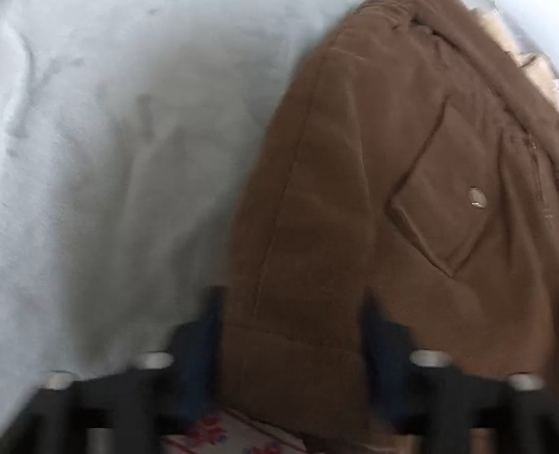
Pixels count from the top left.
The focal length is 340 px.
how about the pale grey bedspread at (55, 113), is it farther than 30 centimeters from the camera no
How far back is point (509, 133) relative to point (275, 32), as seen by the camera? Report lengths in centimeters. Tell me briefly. Roughly 6.6 centimeters.
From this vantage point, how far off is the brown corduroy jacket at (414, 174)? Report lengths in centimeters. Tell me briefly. About 16.1 centimeters.
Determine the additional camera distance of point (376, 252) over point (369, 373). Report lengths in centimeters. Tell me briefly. Point (376, 252) is farther by 4.2 centimeters.
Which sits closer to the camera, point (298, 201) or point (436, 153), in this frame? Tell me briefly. Going with point (298, 201).
